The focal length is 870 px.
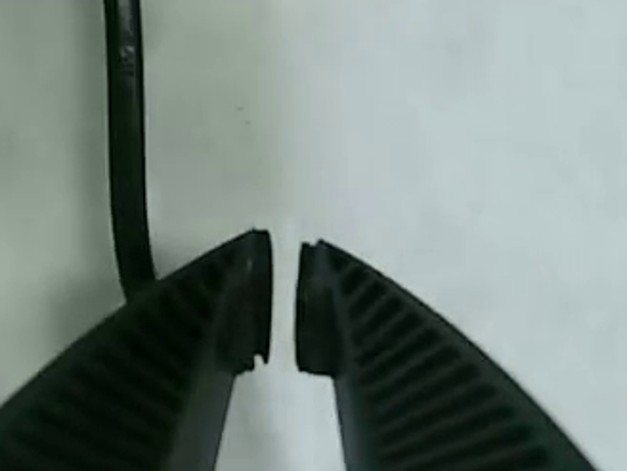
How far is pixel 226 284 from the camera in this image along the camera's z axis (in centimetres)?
11.9

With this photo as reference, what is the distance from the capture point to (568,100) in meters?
0.140

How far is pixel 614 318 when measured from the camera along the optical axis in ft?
0.494

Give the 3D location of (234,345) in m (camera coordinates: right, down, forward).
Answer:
(-0.011, 0.015, 0.119)

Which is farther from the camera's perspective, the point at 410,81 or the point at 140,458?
the point at 410,81

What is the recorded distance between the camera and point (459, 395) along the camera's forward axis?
0.329 feet

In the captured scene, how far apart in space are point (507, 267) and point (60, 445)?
0.083 meters

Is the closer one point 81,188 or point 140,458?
point 140,458

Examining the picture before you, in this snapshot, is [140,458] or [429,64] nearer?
[140,458]

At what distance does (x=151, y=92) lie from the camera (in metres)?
0.140

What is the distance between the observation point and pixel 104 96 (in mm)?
140

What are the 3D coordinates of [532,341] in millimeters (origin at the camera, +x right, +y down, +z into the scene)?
(37, 18, 151)

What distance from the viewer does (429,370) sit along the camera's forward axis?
0.105 meters

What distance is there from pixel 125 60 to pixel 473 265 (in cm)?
6.7

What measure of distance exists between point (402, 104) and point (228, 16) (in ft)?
0.104

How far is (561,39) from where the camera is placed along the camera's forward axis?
13.7cm

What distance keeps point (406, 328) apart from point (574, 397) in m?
0.056
